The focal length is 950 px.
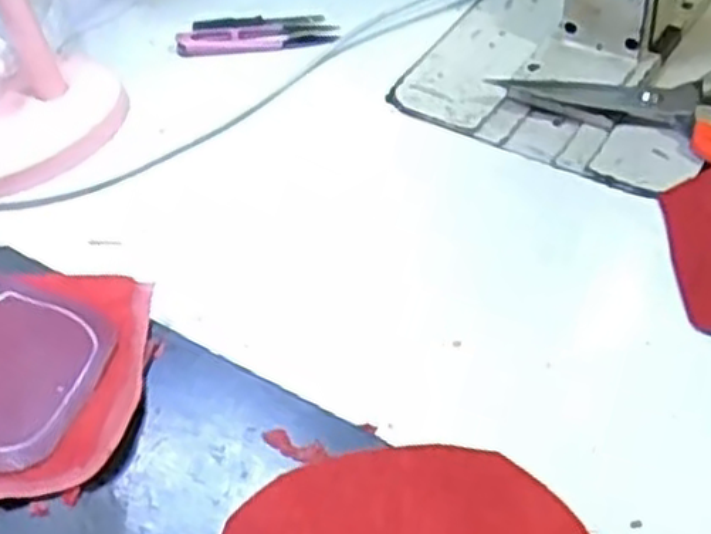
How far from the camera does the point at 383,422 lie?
1.340 feet

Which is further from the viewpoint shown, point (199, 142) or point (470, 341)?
point (199, 142)

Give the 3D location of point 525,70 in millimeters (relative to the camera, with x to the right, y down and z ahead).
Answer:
(97, -112, 546)

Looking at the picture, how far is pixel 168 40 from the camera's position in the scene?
1.993 ft

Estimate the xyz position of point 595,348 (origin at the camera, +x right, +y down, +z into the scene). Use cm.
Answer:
(10.7, 3.6, 42.8)

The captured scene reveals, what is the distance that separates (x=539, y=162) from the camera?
1.662ft

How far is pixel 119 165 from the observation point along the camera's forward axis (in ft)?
1.797

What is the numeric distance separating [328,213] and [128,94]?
166mm

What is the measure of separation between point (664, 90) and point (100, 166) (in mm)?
316

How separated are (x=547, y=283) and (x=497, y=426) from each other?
0.084 m

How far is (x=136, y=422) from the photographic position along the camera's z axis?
15.36 inches

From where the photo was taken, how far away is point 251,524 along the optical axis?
353 mm

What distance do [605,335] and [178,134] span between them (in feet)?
0.895

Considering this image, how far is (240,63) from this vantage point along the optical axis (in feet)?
1.953

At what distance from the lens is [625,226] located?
467 millimetres

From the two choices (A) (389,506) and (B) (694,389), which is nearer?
(A) (389,506)

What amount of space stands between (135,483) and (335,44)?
332 millimetres

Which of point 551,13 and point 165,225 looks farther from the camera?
point 551,13

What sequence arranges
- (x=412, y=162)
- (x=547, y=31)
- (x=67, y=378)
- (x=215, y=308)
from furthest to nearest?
(x=547, y=31) → (x=412, y=162) → (x=215, y=308) → (x=67, y=378)

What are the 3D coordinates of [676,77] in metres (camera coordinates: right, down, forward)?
(0.178, -0.106, 0.535)

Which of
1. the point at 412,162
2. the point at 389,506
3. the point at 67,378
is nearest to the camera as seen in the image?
the point at 389,506

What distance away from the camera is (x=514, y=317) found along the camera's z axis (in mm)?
443

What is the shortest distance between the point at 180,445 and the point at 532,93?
0.915 ft
